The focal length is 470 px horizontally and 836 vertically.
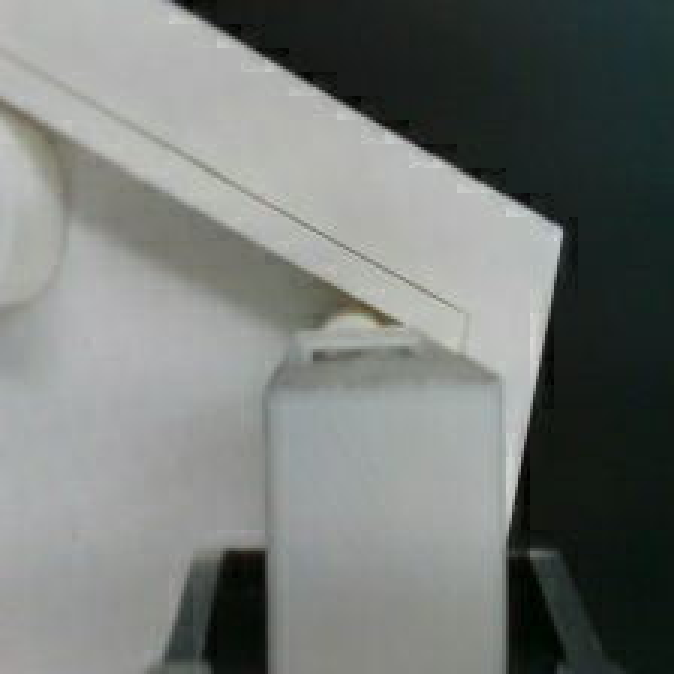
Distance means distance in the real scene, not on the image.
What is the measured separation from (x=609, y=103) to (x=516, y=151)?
0.032 m

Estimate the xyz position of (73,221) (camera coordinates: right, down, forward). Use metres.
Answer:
(-0.086, -0.020, 0.153)

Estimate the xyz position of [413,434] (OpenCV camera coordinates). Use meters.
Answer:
(0.009, 0.008, 0.062)

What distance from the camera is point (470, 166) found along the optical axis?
6.16 inches

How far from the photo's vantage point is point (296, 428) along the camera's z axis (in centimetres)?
6.2

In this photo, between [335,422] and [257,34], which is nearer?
[335,422]

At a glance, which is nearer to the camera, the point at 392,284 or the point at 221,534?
the point at 392,284

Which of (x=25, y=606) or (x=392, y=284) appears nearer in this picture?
(x=392, y=284)

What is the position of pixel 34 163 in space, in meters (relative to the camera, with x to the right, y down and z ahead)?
(-0.089, -0.027, 0.138)

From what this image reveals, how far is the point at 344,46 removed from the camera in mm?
154

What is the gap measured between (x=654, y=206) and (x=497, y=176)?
0.053 m

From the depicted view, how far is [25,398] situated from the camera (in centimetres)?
15.6

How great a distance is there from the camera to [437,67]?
15.4 cm

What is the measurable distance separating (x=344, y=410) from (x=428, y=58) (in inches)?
4.37

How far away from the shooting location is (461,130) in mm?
156

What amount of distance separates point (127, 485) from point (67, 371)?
0.028m

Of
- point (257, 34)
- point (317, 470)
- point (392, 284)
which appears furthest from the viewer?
point (257, 34)

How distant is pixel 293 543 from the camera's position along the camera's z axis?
0.062 m

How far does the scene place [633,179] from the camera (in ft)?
0.517

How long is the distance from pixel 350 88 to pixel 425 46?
0.025 meters

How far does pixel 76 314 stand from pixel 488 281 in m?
0.129

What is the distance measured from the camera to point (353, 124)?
128 millimetres

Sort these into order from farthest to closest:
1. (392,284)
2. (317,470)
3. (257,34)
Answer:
(257,34) > (392,284) > (317,470)
